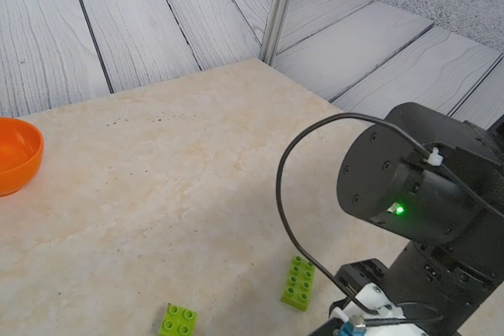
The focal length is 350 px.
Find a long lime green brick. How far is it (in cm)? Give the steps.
Location: (302, 279)
Edges: (293, 306), (306, 260)
Size in pixels = sqrt((306 - 293)**2 + (306 - 260)**2) = 48 px
Real size ~ 6.0 cm
Distance = focal length * real size / size in pixels = 350 * 6.0 / 48 = 43.8 cm
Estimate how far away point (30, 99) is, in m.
0.557
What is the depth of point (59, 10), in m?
0.531
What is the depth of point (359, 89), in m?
0.764
